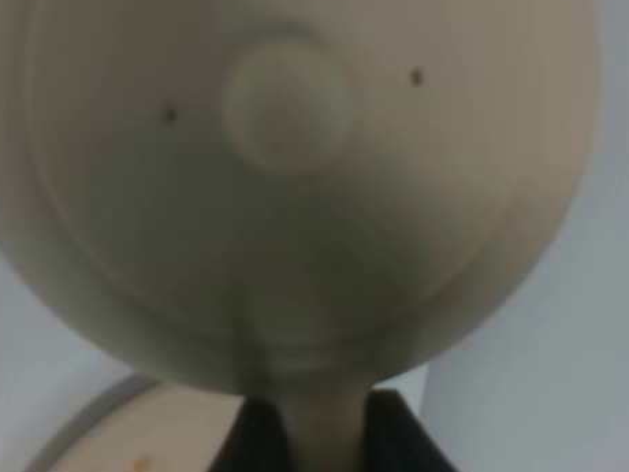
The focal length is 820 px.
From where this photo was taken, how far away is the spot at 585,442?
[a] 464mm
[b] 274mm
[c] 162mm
a

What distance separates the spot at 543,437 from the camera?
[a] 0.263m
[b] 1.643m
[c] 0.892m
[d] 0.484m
d

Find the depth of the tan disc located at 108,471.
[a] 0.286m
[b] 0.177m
a

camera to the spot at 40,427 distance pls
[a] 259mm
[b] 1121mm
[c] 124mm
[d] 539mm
a

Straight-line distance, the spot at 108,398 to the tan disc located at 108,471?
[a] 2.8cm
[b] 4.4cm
a

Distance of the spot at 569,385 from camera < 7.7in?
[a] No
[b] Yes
a

